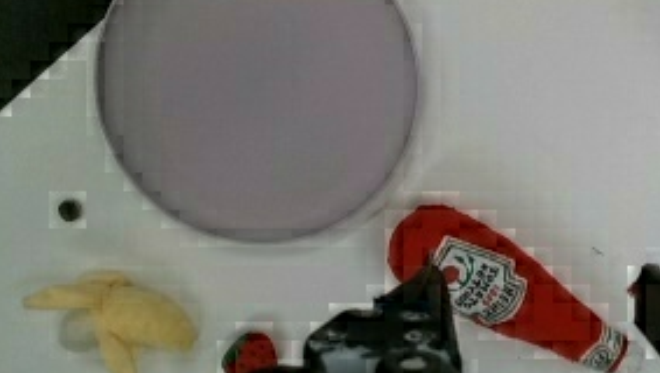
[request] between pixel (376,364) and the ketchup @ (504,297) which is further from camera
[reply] The ketchup @ (504,297).
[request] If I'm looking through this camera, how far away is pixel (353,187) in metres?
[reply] 0.553 m.
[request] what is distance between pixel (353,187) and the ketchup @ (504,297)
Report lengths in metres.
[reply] 0.140 m.
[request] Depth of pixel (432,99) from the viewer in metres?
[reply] 0.555 m.
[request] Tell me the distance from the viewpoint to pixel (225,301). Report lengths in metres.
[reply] 0.576 m.
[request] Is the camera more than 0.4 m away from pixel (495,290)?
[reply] Yes.
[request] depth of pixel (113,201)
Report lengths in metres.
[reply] 0.576 m.
